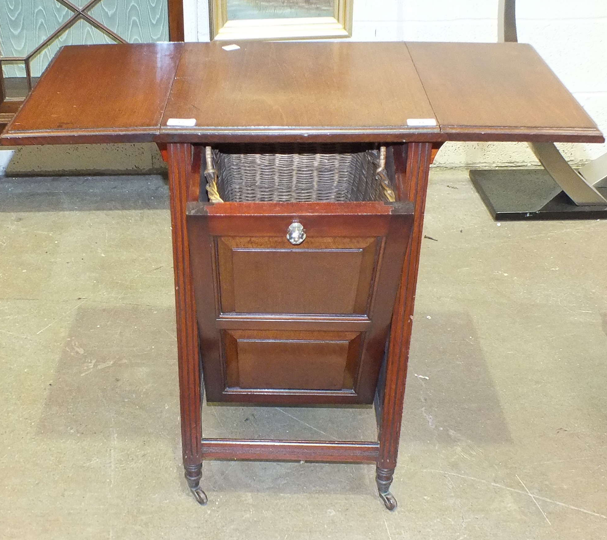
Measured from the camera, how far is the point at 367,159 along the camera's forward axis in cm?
170

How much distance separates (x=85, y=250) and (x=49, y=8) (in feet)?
2.85

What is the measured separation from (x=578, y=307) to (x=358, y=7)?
53.3 inches

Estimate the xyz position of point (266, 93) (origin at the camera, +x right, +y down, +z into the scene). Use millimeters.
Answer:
(-74, -350, 1401)

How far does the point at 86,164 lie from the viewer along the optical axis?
2958 mm

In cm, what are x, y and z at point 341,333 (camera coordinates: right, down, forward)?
(8, 13, 144)

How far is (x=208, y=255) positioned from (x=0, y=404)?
925 millimetres

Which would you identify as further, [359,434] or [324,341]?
[359,434]

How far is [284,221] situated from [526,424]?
983 mm

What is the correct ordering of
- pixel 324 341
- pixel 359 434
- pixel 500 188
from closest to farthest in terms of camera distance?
pixel 324 341, pixel 359 434, pixel 500 188

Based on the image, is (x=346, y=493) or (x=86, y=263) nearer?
(x=346, y=493)

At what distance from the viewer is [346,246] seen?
4.16 feet

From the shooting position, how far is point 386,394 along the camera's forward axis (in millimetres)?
1526

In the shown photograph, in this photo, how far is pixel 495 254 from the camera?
2497 millimetres

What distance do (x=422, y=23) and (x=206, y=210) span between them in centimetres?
186

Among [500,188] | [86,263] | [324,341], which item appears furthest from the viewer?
[500,188]

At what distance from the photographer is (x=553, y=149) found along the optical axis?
283 cm

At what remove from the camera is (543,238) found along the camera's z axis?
2.60m

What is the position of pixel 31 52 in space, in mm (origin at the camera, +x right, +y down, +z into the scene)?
(-970, -775, 2519)

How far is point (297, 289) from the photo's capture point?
4.43 ft

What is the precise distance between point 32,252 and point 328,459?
141cm

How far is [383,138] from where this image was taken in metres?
1.25

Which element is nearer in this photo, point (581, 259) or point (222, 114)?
point (222, 114)
